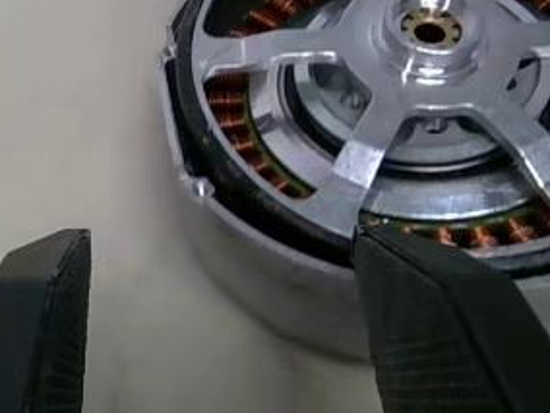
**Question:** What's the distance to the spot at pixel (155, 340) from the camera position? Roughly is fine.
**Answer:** Somewhere near 5in.

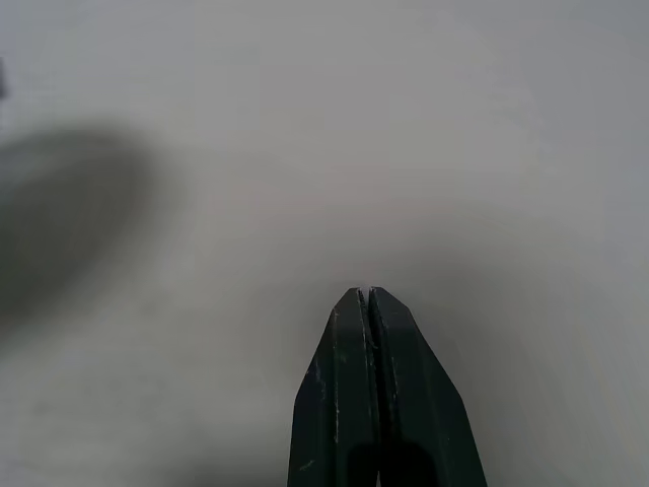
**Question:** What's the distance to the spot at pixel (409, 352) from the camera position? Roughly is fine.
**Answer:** Somewhere near 3in.

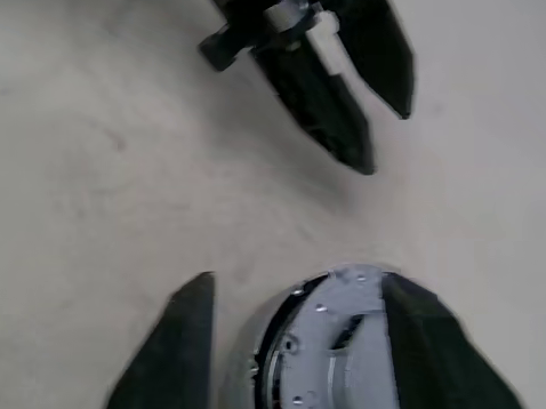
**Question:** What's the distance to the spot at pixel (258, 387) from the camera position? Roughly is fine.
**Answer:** Somewhere near 5in.

